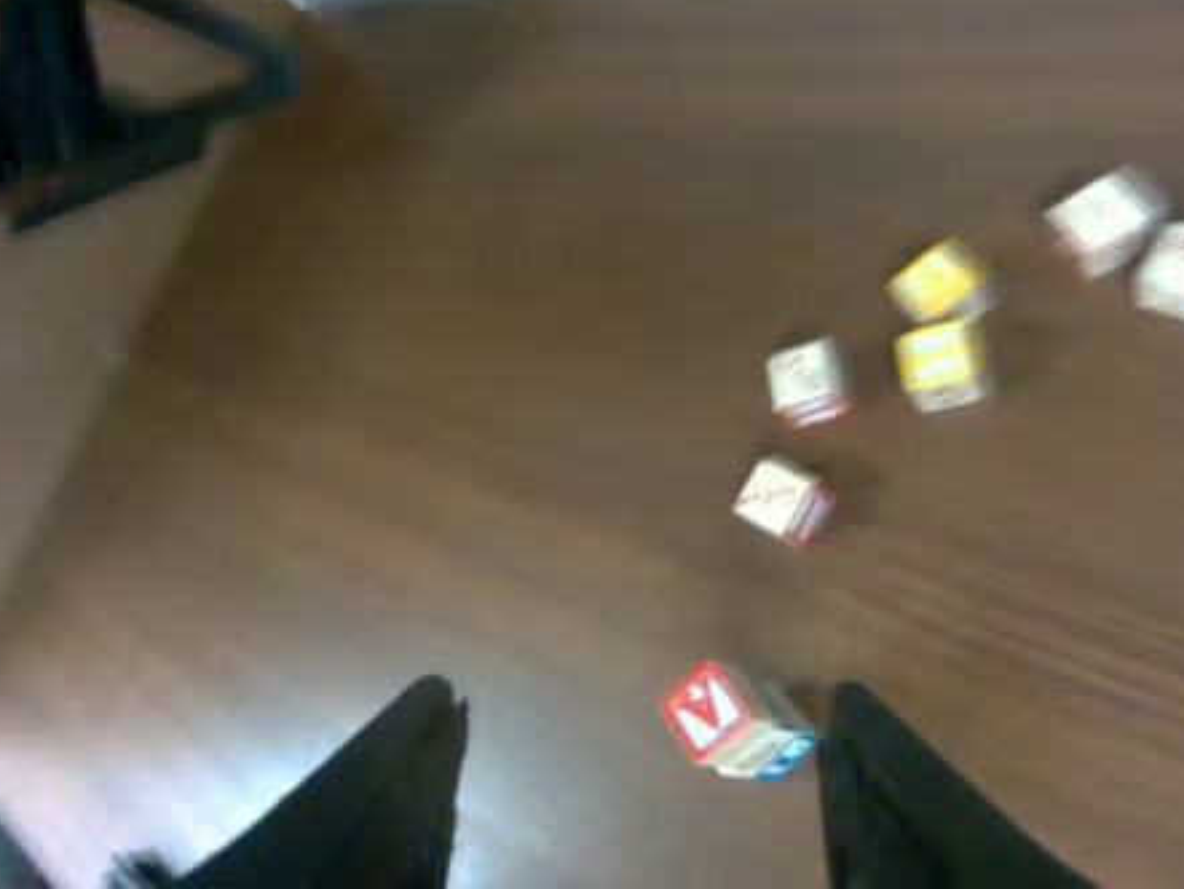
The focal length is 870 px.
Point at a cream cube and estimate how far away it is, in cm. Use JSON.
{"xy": [1110, 215], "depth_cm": 38.3}
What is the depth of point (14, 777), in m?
0.687
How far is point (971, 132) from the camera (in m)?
0.462
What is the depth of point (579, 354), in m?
0.544
